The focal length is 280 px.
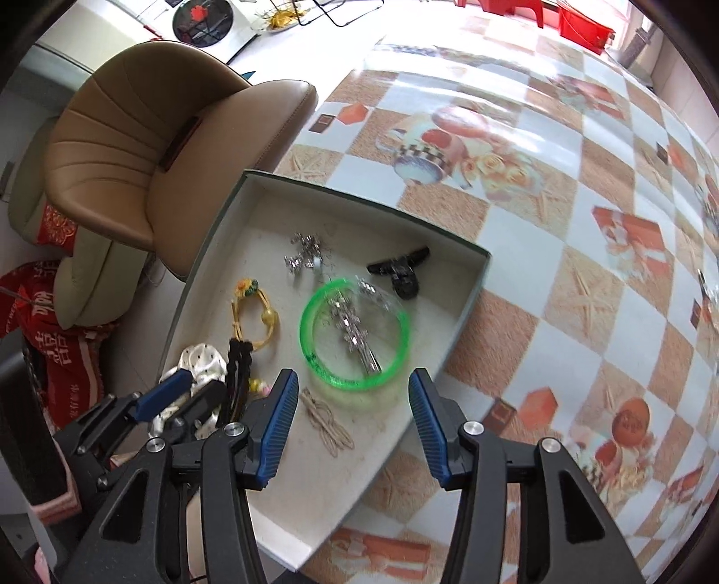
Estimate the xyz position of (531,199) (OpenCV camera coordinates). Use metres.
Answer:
(0.140, -0.084, 0.171)

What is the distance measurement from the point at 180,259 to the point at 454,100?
50.7 cm

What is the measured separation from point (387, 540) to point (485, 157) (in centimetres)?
33.2

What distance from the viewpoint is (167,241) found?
47.7cm

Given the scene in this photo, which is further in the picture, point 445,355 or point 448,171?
point 448,171

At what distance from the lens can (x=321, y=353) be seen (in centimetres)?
20.3

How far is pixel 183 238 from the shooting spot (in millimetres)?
455

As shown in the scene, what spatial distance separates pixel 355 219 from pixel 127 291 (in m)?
1.34

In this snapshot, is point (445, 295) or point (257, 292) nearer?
point (445, 295)

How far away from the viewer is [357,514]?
0.602 feet

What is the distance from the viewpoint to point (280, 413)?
0.09 m

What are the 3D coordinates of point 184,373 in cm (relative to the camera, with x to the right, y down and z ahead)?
(-12.7, 5.0, 17.8)

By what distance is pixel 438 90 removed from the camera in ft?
0.67

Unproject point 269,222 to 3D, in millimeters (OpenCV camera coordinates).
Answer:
(-74, -76, 233)

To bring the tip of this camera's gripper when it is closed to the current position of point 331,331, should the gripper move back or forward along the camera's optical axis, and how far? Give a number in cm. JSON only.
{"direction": "forward", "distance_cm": 7.4}

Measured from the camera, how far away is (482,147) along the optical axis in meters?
0.19

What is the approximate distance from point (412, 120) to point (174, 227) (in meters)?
0.50

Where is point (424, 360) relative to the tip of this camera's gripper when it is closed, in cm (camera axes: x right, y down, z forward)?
(4.8, 0.0, 5.3)

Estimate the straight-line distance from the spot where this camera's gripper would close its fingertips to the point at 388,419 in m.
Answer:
0.07

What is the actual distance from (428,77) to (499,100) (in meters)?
0.08

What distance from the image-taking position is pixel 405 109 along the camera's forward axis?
0.21 meters

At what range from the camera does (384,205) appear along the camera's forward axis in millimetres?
170

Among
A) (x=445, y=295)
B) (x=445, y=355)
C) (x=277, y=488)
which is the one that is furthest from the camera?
(x=277, y=488)

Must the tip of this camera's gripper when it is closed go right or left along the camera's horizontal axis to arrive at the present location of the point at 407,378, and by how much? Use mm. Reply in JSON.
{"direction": "right", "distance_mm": 37}

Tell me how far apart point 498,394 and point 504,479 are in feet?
0.42

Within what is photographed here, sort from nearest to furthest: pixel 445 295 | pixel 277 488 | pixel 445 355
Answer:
pixel 445 355 < pixel 445 295 < pixel 277 488
